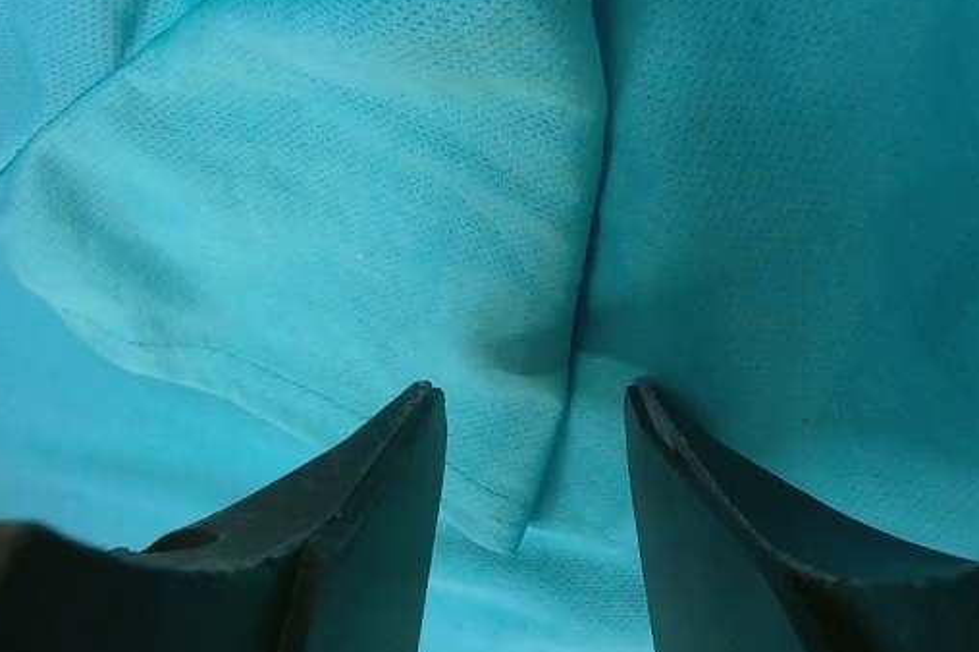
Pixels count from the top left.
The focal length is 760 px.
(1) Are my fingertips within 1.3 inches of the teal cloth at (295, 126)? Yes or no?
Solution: no
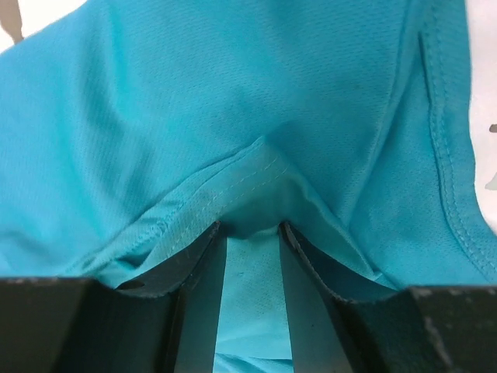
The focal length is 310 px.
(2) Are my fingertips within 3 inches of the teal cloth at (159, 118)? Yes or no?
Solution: yes
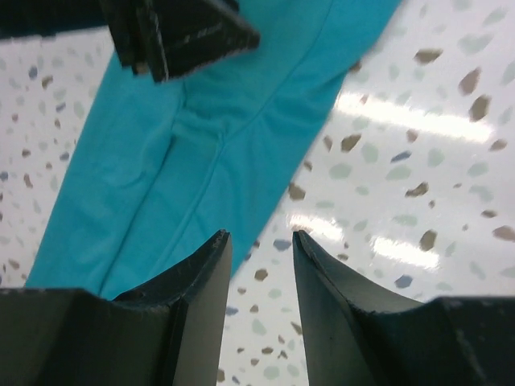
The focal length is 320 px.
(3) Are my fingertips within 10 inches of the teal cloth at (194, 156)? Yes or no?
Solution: yes
